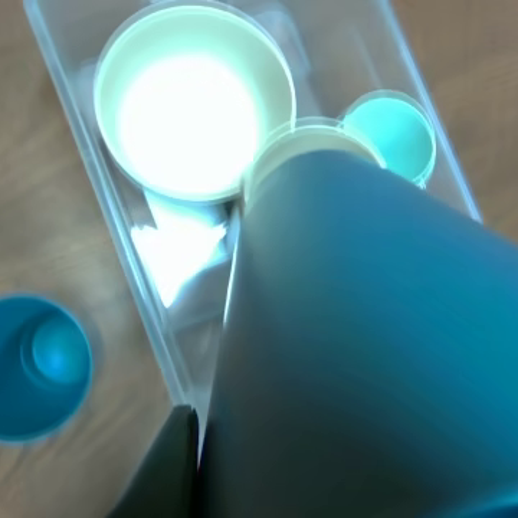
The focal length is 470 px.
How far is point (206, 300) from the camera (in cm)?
47.0
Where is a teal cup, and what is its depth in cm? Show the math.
Pixel: (387, 117)
Edge pixels: (361, 97), (433, 164)
Apparent size = √((433 − 361)² + (164 − 97)²) = 98 px
Actual size ≈ 7.5 cm
Depth = focal length × actual size ÷ apparent size = 470 × 7.5 ÷ 98 = 36.0 cm
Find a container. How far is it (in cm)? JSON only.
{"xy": [340, 38], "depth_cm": 45.9}
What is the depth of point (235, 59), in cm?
44.0
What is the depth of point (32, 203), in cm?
46.4
